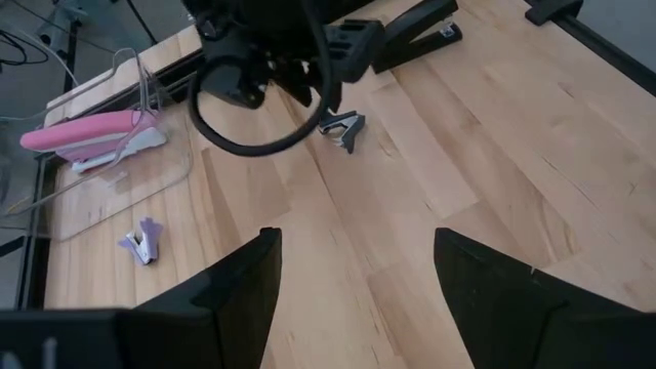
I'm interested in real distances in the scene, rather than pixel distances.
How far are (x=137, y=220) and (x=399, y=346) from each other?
1.182ft

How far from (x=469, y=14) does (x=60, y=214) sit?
0.642m

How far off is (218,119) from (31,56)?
10.432ft

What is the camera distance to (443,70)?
412mm

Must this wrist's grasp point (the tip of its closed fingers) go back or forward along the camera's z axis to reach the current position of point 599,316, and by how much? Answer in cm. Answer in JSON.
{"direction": "back", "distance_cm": 5.5}

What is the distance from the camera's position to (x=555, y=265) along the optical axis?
0.932ft

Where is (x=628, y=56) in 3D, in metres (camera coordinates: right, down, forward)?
(0.319, -0.140, 0.352)

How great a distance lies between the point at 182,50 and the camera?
22.76 inches

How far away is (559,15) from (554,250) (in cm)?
29.7

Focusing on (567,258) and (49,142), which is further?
(49,142)

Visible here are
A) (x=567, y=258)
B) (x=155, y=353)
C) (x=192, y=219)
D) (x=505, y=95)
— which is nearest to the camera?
(x=155, y=353)

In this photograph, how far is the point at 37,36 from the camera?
2.538 m

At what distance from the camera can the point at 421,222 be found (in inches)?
13.10

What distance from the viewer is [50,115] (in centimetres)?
60.0

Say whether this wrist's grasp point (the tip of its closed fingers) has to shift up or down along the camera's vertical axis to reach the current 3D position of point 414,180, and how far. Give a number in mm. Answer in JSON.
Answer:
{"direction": "up", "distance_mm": 26}

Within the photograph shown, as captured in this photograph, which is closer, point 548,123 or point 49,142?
point 548,123

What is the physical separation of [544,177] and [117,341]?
367mm

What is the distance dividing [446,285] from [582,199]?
28.6 cm

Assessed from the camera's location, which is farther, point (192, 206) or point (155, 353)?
point (192, 206)

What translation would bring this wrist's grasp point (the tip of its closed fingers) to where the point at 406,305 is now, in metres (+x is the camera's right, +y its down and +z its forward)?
(0.059, 0.089, 0.193)

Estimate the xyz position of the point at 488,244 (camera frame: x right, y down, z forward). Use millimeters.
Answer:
(146, 53, 307)

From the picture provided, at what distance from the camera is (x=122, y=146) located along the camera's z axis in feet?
1.533

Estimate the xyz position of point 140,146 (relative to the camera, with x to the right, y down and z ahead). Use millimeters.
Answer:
(-274, -60, 475)

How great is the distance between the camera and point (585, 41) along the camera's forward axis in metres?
0.375

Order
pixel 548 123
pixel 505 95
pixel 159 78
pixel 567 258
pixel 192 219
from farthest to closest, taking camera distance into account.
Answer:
pixel 159 78 → pixel 192 219 → pixel 505 95 → pixel 548 123 → pixel 567 258

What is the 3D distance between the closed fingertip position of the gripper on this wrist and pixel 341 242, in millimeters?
240

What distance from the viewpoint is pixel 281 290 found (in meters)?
0.341
